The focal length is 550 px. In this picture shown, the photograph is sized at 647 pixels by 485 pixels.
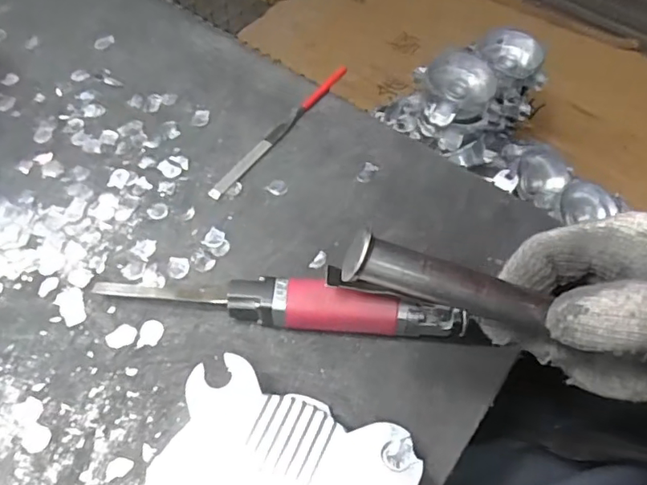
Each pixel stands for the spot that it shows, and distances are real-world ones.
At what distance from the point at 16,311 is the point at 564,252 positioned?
1.147ft

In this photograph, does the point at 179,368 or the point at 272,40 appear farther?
the point at 272,40

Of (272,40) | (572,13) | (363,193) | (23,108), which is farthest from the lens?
(572,13)

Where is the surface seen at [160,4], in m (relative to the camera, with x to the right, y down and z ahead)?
(-0.166, -0.242, 0.556)

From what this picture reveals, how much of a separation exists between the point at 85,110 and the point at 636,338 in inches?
17.62

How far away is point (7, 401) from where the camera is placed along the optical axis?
13.58 inches

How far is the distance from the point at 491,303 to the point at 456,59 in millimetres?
882

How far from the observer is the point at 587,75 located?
148.2 cm

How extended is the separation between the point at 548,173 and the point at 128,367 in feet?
3.14

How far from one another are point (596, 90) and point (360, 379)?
1.41m

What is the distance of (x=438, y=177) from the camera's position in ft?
1.44

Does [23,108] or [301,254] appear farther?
[23,108]

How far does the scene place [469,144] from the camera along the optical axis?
102.0 cm

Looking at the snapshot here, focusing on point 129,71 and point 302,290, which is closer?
point 302,290

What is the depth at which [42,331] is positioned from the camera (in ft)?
1.21

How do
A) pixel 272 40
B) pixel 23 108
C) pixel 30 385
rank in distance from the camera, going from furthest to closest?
pixel 272 40, pixel 23 108, pixel 30 385

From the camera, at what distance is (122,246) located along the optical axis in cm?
40.7

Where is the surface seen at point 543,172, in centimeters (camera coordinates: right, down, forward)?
(43.8, -14.0, 109.0)

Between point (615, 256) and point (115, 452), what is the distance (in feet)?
0.98

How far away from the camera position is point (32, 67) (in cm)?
50.4

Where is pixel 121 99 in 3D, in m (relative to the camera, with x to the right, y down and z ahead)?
(-0.179, -0.127, 0.486)

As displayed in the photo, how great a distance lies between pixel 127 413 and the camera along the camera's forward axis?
1.122ft

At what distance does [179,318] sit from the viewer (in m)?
0.38
